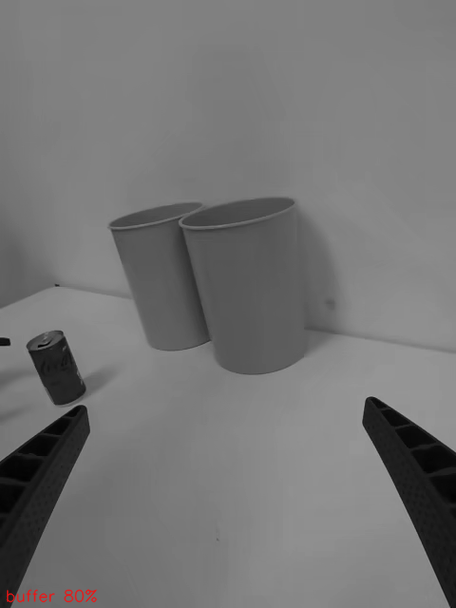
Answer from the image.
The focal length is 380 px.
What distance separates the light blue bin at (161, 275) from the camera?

roughly 58.5 cm

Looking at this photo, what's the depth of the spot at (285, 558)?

roughly 30.3 cm

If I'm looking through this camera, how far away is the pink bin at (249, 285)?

roughly 48.0 cm

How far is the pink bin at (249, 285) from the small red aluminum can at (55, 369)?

roughly 30.4 cm

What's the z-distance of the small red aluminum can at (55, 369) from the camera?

roughly 53.6 cm

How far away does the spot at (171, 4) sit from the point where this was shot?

roughly 53.4 cm

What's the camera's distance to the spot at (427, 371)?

roughly 47.6 cm

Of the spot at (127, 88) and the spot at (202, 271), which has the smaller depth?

the spot at (202, 271)

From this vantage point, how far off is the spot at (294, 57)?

roughly 47.0 cm

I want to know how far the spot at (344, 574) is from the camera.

roughly 28.4 cm

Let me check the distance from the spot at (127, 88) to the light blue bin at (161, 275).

roughly 34.7 cm

